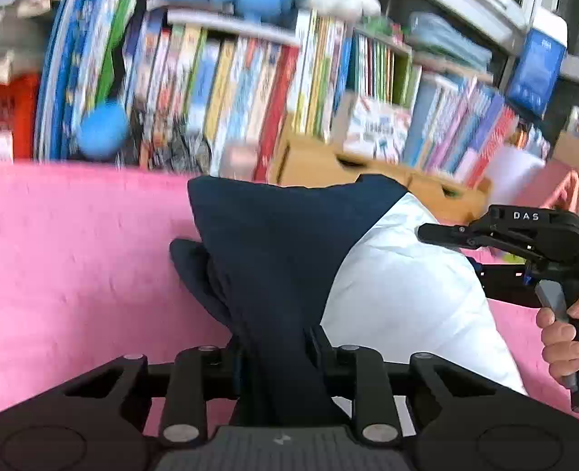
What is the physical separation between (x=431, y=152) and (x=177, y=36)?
484 mm

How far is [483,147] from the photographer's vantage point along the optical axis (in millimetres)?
638

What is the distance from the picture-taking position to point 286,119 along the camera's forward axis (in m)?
0.48

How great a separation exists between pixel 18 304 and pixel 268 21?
480 mm

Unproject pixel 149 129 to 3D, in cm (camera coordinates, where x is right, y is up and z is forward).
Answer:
(-19.8, 15.3, 44.0)

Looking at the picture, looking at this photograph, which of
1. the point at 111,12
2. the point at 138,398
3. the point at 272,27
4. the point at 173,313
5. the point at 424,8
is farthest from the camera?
the point at 424,8

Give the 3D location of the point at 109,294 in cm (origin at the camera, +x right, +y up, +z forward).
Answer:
(-13.2, -4.2, 22.1)

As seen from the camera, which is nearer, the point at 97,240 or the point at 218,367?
the point at 218,367

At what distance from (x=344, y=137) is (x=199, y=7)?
0.30 meters

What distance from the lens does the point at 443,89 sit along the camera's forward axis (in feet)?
1.75

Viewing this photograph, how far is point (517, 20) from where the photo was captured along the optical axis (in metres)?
0.61

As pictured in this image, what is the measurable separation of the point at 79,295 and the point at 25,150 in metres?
0.29

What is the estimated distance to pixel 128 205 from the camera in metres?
0.34

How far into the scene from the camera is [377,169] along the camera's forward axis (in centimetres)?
54.9

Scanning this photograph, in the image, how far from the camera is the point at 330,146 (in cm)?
51.7

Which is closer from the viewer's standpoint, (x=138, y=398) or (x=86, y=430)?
(x=86, y=430)

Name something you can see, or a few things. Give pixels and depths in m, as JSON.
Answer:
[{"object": "pink blanket", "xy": [33, 275], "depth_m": 0.205}, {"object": "bookshelf", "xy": [237, 85], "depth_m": 0.464}]

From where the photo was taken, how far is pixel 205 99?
18.33 inches
